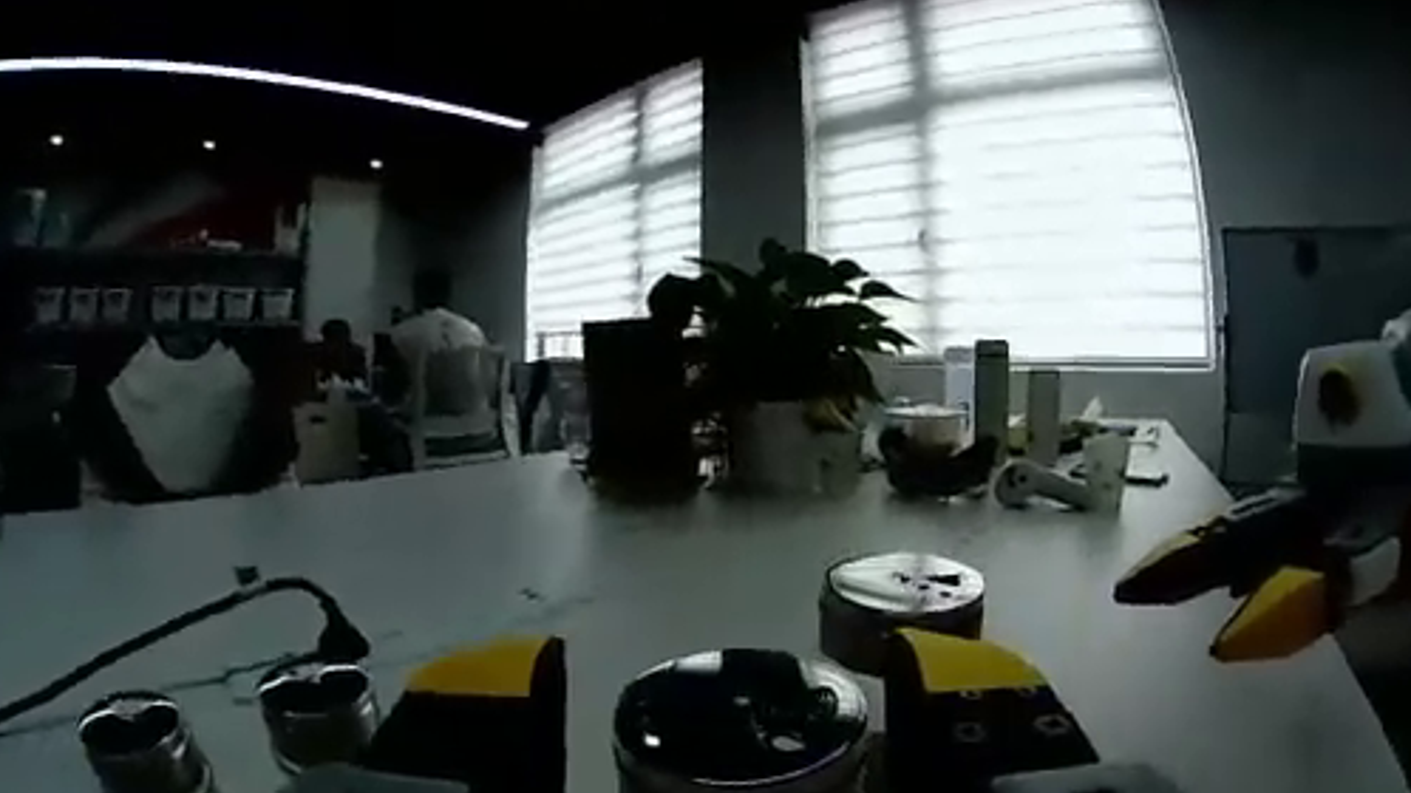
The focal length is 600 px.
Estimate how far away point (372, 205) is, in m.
4.464
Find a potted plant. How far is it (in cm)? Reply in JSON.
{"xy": [783, 329], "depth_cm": 83.5}
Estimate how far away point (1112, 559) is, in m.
0.465
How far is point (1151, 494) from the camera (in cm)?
67.3
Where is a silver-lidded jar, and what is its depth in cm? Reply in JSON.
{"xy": [902, 590], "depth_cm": 16.9}
